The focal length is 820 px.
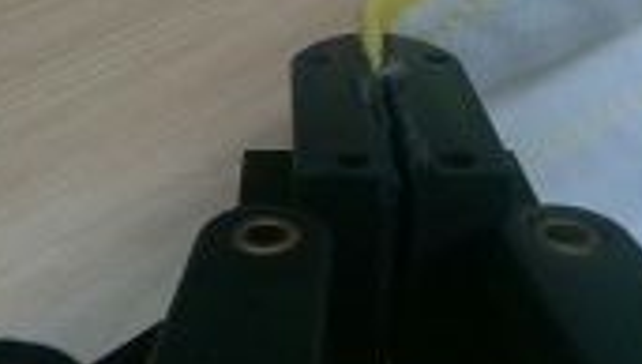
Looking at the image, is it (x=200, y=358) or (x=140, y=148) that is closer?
(x=200, y=358)

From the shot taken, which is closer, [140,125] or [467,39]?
[467,39]

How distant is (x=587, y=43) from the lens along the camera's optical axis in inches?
6.60

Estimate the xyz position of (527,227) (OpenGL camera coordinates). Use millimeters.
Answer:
(18, -4, -75)

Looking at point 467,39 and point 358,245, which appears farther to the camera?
point 467,39

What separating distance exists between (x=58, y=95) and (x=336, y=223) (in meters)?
0.146

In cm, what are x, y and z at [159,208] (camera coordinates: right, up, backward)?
(-3.8, -0.6, -19.3)

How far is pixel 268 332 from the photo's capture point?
0.204 ft

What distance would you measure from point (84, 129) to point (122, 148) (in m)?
0.012

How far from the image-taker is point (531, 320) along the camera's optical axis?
0.221 feet

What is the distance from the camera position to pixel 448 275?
0.081 m

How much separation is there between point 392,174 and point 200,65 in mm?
135

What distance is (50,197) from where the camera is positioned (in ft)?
0.639

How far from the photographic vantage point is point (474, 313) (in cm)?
8.3

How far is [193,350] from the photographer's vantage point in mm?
60

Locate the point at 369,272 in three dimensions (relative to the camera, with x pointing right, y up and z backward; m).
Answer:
(0.005, -0.009, -0.082)

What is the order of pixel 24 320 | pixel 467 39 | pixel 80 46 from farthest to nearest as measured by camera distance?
pixel 80 46 → pixel 24 320 → pixel 467 39

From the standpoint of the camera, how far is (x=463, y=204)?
7.8 centimetres

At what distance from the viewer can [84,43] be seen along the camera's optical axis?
0.214 metres

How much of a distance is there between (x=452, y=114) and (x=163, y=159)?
0.124 m

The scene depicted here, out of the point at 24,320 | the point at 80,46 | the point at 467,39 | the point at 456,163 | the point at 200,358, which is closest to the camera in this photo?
the point at 200,358

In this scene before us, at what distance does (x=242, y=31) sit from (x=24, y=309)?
0.285 feet
